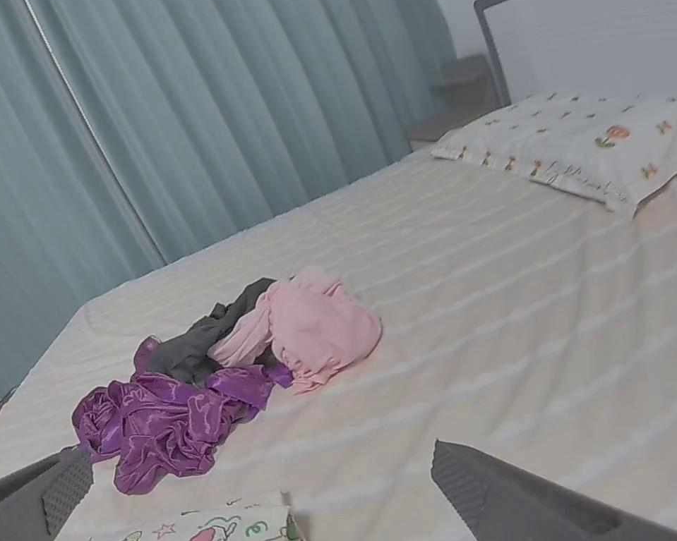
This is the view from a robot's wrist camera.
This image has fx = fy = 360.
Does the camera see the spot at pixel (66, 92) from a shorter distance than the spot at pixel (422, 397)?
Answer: nope
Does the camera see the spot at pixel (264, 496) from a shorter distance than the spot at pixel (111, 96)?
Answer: yep
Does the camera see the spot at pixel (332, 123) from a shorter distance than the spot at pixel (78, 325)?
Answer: nope
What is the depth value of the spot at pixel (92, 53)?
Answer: 46.0 inches
